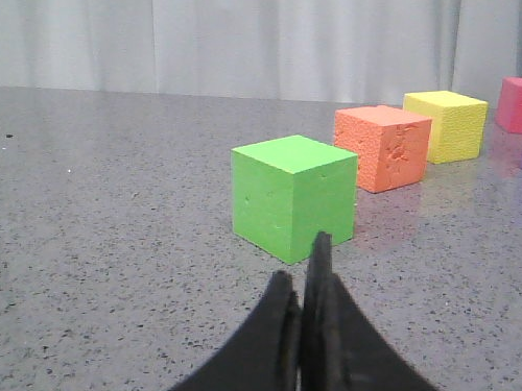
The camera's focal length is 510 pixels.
Teleop here, how wide is the block at <294, 181> so I can set the jaws? Roughly is fine.
Approx. 8cm.
How far is the orange cube at <387, 137> from me, looking through this camera? Roughly is fine.
Approx. 42cm.
